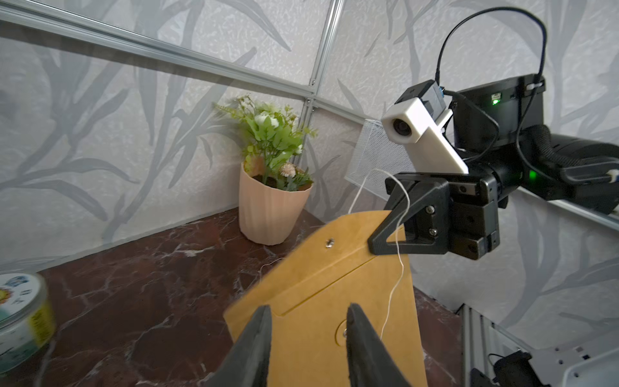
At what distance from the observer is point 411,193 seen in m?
0.209

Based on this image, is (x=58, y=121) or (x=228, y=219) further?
(x=228, y=219)

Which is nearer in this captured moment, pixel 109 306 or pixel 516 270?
pixel 109 306

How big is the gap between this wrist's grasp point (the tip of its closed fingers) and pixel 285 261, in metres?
0.061

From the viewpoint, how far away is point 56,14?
29.1 centimetres

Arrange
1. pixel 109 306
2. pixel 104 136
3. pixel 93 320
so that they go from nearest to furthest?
pixel 93 320 < pixel 109 306 < pixel 104 136

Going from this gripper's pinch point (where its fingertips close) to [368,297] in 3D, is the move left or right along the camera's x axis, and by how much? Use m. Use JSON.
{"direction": "right", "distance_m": 0.054}

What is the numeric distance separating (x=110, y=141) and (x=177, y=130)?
12.7 centimetres

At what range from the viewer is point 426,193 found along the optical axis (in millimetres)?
197

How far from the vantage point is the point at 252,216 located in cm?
56.7

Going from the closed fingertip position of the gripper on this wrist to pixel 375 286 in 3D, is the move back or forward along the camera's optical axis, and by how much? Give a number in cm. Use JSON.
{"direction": "forward", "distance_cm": 10.4}

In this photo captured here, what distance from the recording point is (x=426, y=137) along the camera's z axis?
0.650ft

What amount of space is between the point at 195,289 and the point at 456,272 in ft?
2.344

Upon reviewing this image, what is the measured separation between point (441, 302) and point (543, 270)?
266 mm

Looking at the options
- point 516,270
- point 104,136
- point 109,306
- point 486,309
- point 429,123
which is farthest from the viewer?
point 486,309

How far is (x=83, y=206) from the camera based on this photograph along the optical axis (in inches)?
17.01

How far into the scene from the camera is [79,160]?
1.310 ft

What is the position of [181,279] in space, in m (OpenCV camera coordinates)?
(-0.266, 0.171, 0.455)

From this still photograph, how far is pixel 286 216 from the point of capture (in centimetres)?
57.1

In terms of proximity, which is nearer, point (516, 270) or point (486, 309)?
point (516, 270)

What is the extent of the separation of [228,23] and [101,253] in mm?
543

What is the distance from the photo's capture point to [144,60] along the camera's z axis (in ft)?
1.343

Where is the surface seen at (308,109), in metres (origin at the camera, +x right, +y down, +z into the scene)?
(0.002, -0.294, 0.817)

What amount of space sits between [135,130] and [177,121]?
0.085m

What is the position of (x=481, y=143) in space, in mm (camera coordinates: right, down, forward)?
(184, -49, 230)

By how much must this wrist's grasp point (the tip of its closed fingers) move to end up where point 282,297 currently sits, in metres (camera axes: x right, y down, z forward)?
(-0.018, 0.019, 0.057)

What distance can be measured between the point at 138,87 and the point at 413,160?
0.507 meters
